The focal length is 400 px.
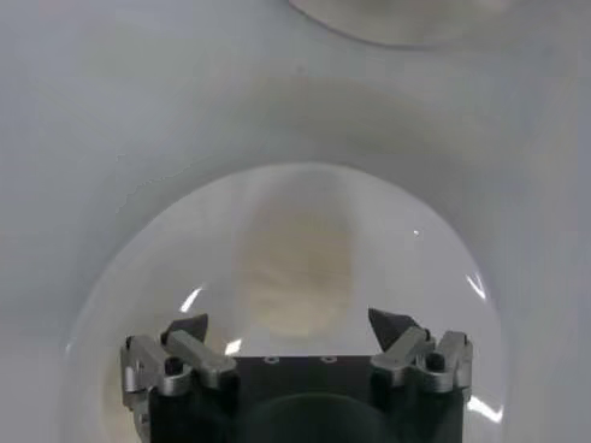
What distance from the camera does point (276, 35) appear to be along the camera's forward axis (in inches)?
11.31

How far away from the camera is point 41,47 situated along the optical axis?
24.2cm

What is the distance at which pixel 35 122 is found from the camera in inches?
9.45

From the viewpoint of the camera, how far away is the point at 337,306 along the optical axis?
0.952ft

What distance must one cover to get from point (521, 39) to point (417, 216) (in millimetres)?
192

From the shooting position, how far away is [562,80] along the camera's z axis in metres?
0.361

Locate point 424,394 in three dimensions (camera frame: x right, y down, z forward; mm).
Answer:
(47, 63, 147)

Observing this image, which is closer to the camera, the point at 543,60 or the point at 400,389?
the point at 400,389

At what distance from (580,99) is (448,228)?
19.2 cm

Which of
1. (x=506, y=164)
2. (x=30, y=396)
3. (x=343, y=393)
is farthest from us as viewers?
(x=506, y=164)

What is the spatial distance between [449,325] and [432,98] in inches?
7.02

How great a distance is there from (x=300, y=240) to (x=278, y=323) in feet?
0.198

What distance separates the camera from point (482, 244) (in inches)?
13.09

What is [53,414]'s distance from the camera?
0.781 feet

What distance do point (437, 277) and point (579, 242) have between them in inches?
6.18

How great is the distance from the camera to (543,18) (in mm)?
357

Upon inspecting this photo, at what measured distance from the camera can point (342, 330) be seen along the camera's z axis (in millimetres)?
291

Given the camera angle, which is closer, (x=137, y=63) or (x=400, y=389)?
(x=400, y=389)

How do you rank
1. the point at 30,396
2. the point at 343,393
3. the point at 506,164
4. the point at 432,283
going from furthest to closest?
the point at 506,164, the point at 432,283, the point at 30,396, the point at 343,393

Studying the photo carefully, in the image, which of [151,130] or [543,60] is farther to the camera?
[543,60]

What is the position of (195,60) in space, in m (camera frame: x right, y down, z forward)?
(-0.069, -0.110, 0.270)

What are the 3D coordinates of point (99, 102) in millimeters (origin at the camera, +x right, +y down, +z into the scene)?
(-128, -77, 252)

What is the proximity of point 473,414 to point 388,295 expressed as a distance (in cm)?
11.7
